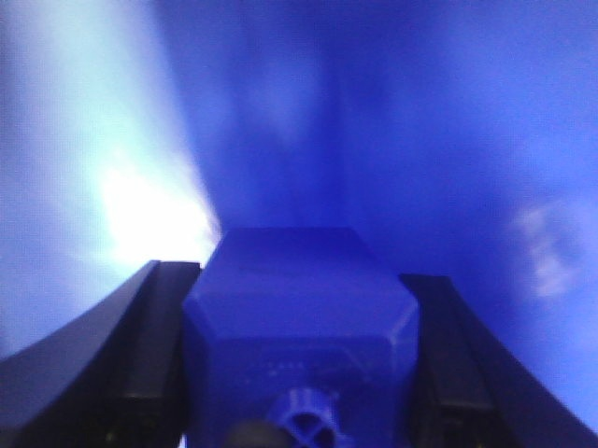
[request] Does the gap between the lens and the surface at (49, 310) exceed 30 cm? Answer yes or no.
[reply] no
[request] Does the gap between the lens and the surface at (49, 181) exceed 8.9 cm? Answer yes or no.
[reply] yes
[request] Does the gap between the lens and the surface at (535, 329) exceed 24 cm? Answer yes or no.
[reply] no
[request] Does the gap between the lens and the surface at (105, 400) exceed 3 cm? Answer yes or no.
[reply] yes
